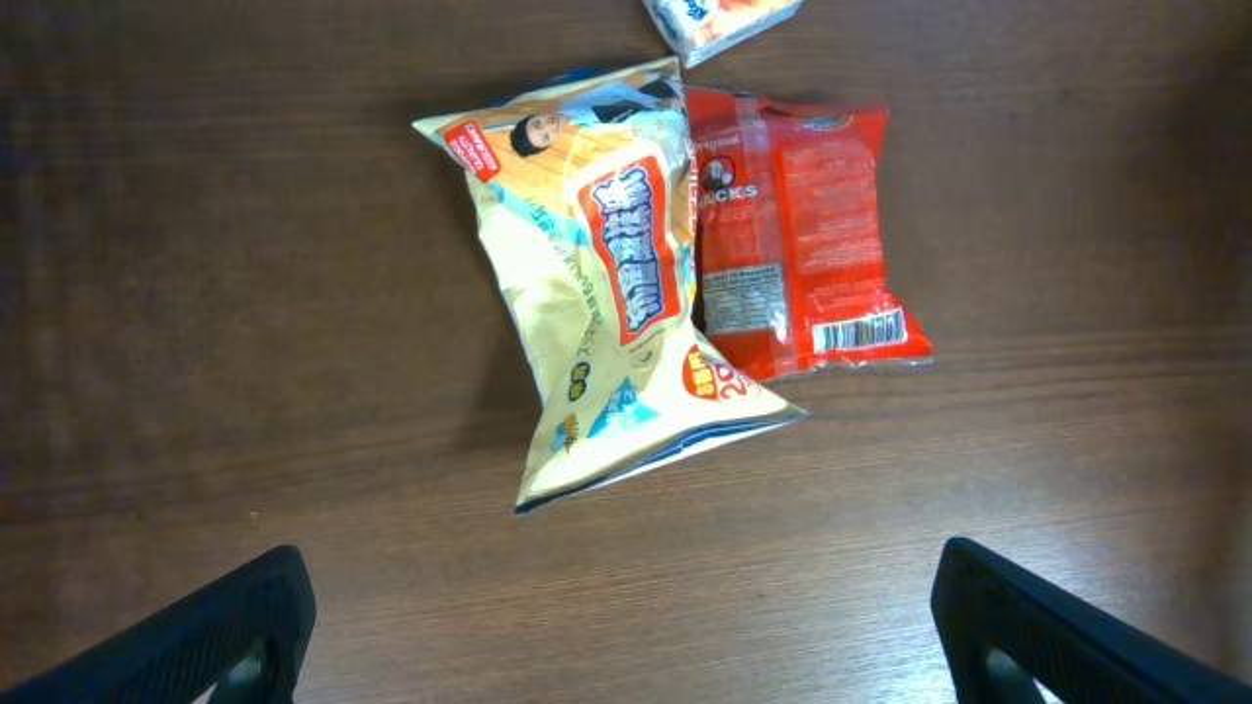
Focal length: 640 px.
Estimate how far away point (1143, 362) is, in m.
0.365
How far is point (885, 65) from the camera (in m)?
0.364
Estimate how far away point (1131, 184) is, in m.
0.375
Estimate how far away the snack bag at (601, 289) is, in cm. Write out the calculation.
True size ≈ 18.3 cm
Edge pixels: (534, 90), (661, 464)
Size in the image = √((661 − 534)² + (464 − 90)²) = 395 px
Distance = focal length × true size ÷ size in the image = 640 × 18.3 ÷ 395 = 29.7 cm
